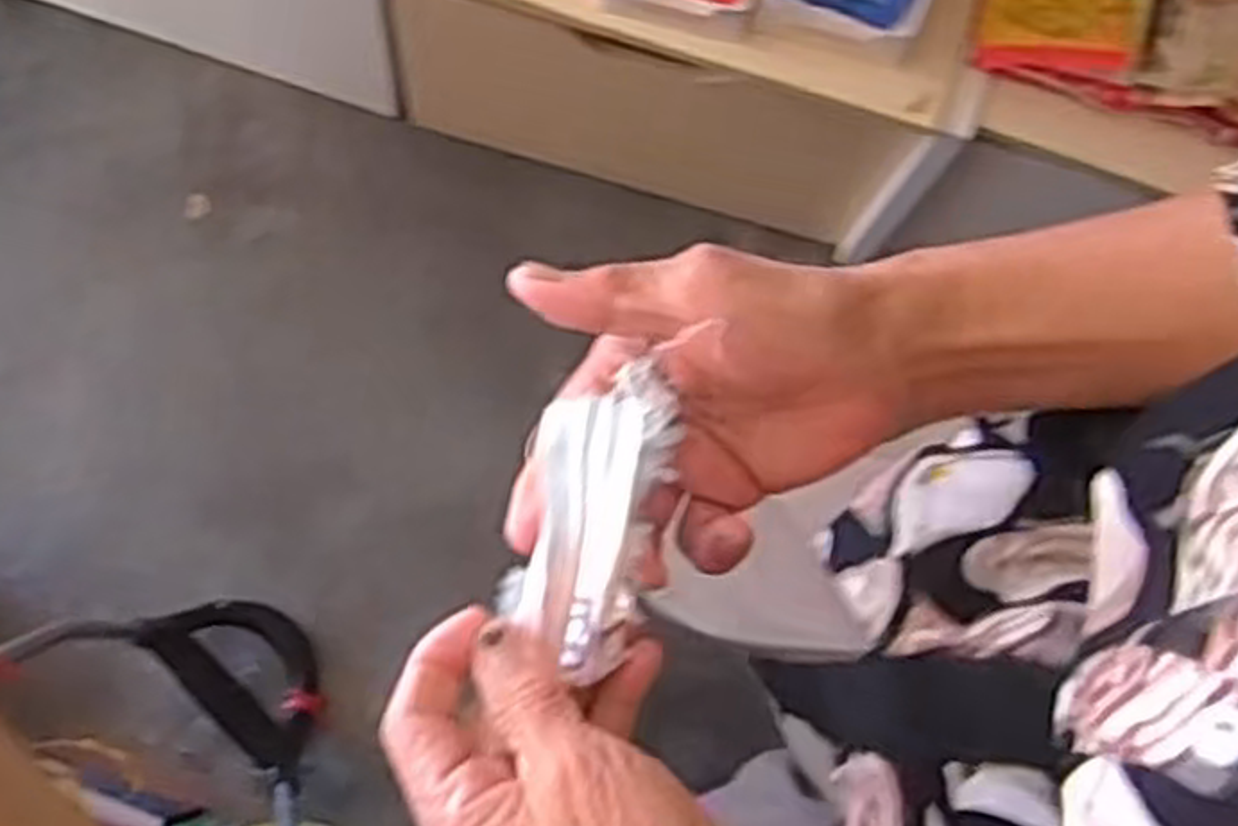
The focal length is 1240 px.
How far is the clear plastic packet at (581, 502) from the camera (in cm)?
36.7
